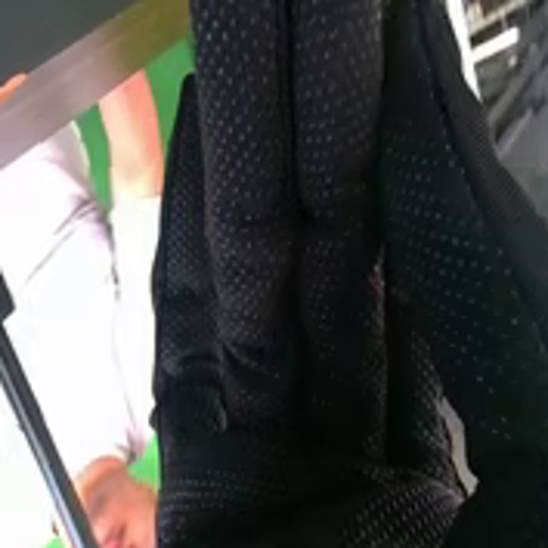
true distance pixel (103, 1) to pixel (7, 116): 9 centimeters
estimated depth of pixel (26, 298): 62 centimeters
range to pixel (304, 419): 8 centimeters
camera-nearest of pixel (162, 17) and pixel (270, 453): Pixel (270, 453)
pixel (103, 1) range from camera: 24 centimeters
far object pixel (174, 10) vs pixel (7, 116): Pixel (174, 10)
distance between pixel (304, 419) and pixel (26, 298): 69 centimeters
